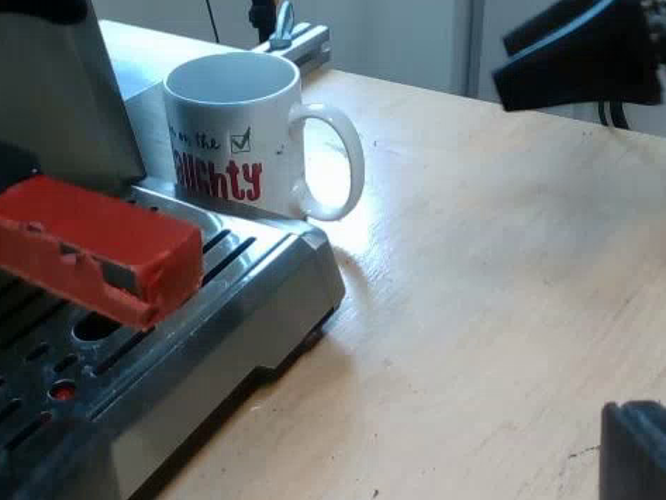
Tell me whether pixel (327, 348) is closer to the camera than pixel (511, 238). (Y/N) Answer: Y
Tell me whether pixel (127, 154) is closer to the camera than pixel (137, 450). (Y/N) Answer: N
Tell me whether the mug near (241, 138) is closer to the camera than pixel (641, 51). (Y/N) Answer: N
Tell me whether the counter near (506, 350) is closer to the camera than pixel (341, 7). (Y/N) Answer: Y
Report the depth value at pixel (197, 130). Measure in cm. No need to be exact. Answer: Roughly 48 cm
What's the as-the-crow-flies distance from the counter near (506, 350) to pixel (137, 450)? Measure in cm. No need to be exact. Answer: Roughly 20 cm
